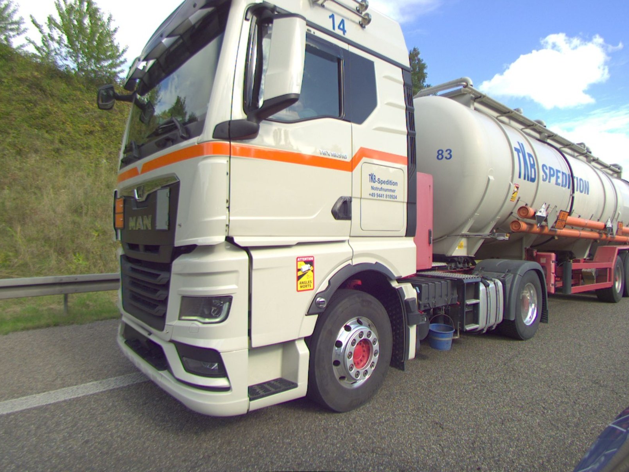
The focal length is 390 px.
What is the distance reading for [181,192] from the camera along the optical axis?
2.76m

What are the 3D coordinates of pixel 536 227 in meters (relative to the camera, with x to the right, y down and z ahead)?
(3.40, -0.13, 6.03)

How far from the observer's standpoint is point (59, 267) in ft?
32.6

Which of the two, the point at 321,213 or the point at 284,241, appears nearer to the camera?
the point at 284,241

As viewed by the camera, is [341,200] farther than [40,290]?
No

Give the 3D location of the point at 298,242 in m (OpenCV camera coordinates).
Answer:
(-0.12, 0.05, 2.88)

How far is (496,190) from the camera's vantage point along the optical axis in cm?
545

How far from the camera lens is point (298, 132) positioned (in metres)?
2.87

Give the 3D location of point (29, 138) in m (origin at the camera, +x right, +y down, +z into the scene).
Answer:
(-10.41, -3.42, 14.03)

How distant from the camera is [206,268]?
260 cm

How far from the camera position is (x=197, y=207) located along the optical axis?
8.38ft

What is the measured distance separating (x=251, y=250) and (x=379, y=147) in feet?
5.07

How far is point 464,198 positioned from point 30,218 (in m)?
11.5

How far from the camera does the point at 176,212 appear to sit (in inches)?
110

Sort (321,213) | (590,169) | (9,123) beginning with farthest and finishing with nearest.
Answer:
1. (9,123)
2. (590,169)
3. (321,213)

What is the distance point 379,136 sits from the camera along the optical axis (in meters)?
3.47

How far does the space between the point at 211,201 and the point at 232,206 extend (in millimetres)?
134

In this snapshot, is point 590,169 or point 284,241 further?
point 590,169

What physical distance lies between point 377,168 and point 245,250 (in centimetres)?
147

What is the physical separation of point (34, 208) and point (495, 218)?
11822mm

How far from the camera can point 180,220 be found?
269 cm

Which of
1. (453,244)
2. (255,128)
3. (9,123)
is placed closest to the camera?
(255,128)

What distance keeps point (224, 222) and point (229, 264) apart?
0.27 meters
